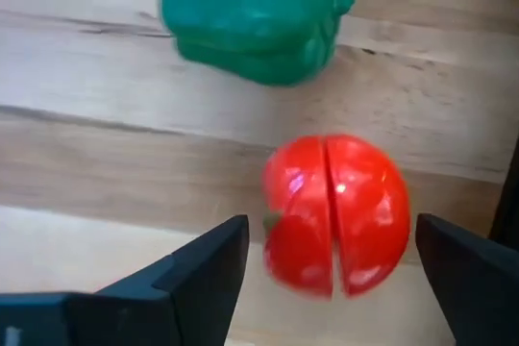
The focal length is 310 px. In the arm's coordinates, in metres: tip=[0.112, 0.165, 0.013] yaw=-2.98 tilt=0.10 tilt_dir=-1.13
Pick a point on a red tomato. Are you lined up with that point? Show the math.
Red tomato: at (335, 191)
Going straight down, the gripper lands at: (337, 227)
Gap right in the picture ≈ -0.002 m
Gap up in the picture ≈ 0.020 m
Picture right, in the arm's axes = (cos(yaw), sin(yaw)) = (cos(-2.98), sin(-2.98)) = (-0.987, -0.161)
Picture up, in the arm's axes = (-sin(yaw), cos(yaw)) = (0.161, -0.987)
Move = gap right * picture right + gap up * picture up = -0.002 * (-0.987, -0.161) + 0.020 * (0.161, -0.987) = (0.005, -0.019) m
New position = tip + move = (0.112, 0.165) + (0.005, -0.019) = (0.117, 0.146) m
Distance to move = sqrt(0.005^2 + (-0.019)^2) = 0.01965 m
Lined up (within 0.02 m)? 0.01965 < 0.02, so yes
